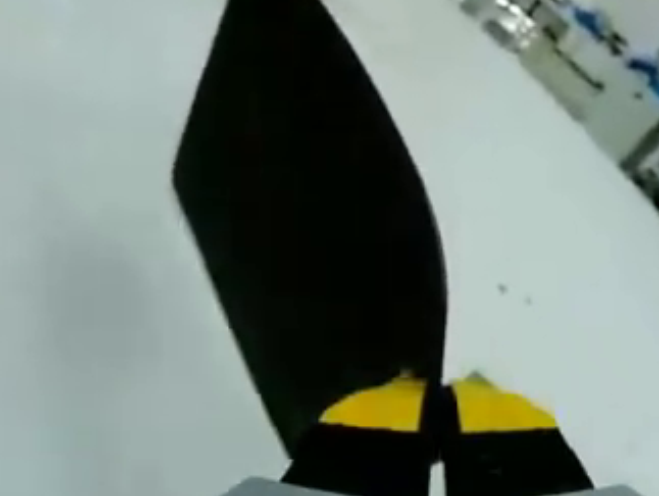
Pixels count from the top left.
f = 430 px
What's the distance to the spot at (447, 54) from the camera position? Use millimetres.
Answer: 773 mm
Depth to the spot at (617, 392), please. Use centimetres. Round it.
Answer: 38 cm
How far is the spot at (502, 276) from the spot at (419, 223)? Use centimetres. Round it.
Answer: 36 cm
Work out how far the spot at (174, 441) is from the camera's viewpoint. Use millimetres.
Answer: 240 mm
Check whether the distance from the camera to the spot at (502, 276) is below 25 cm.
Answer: no
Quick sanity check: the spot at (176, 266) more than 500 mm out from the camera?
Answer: no
